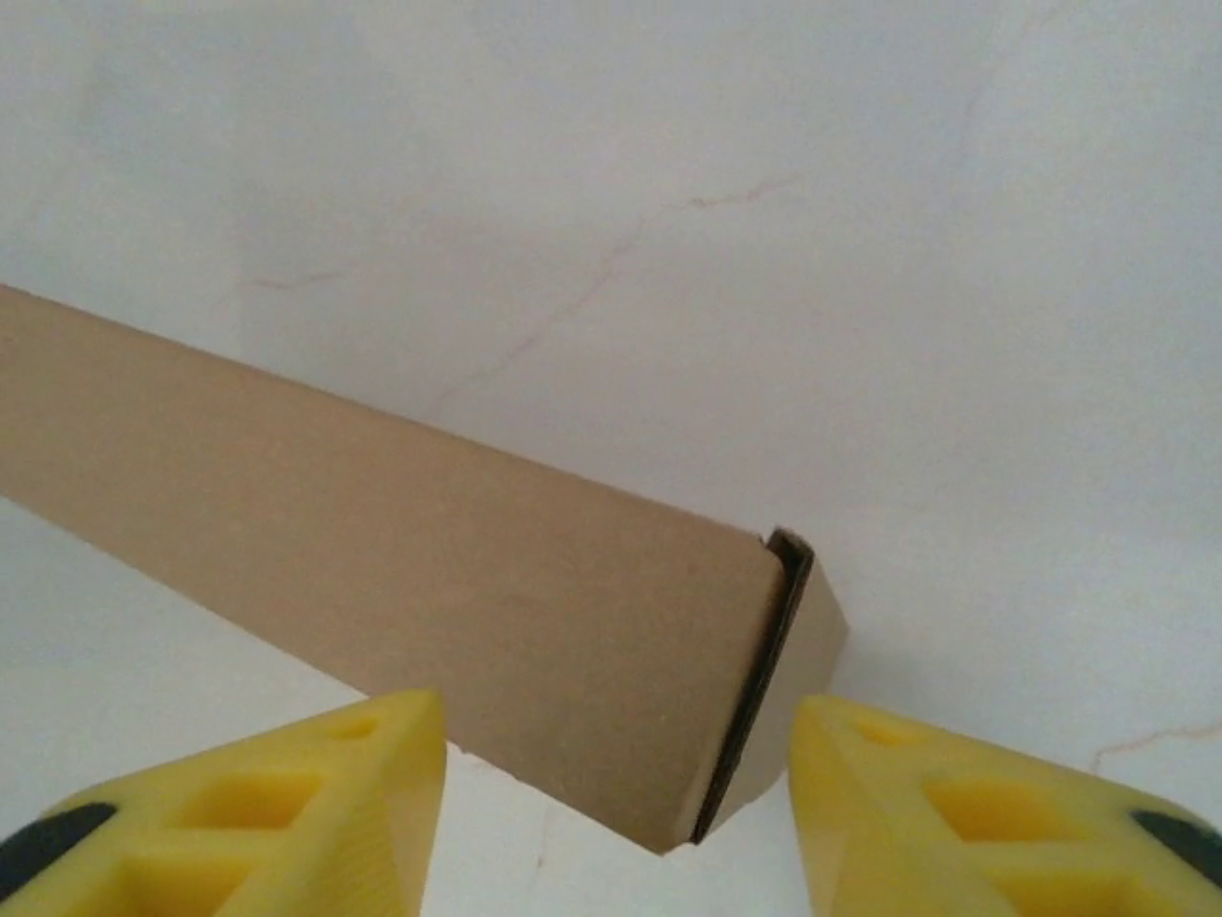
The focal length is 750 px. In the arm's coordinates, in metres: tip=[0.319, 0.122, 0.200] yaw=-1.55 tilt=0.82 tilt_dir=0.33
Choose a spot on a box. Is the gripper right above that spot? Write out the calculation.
Box: pixel (621, 648)
Where the gripper would land: (659, 722)
Gap right in the image ≈ -0.006 m
Gap up in the image ≈ 0.011 m
Image right, in the arm's axes = (cos(yaw), sin(yaw)) = (cos(-1.55), sin(-1.55)) = (0.021, -1.000)
Image up, in the arm's axes = (-sin(yaw), cos(yaw)) = (1.000, 0.021)
Move = gap right × image right + gap up × image up = -0.006 × (0.021, -1.000) + 0.011 × (1.000, 0.021) = (0.011, 0.006) m
Goal = tip + move = (0.319, 0.122) + (0.011, 0.006) = (0.330, 0.128) m
Length of the move = √(0.011² + 0.006²) = 0.013 m
Lined up (within 0.02 m)? 0.013 < 0.02, so yes
